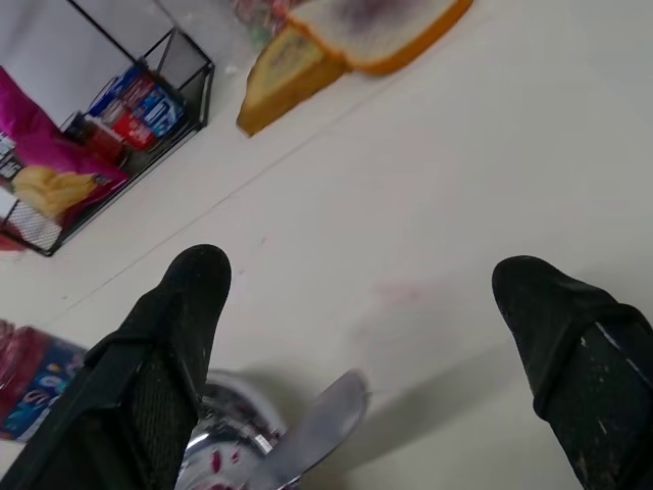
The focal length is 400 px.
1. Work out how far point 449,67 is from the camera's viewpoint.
24.2 cm
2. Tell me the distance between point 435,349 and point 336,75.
23.9 cm
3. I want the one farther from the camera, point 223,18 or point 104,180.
point 104,180
